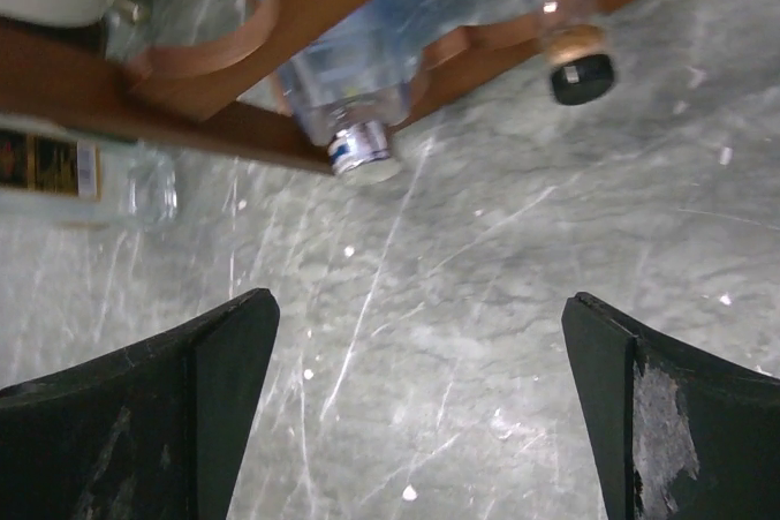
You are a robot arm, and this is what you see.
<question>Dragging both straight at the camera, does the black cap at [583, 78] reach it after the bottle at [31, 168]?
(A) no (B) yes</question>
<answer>(A)</answer>
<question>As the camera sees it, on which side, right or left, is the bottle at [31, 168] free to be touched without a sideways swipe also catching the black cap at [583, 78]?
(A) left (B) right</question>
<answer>(A)</answer>
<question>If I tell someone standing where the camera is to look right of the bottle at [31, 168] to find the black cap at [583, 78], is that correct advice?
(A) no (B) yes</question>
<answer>(B)</answer>
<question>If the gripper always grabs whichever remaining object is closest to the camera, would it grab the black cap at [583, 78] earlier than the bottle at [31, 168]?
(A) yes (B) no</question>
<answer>(A)</answer>
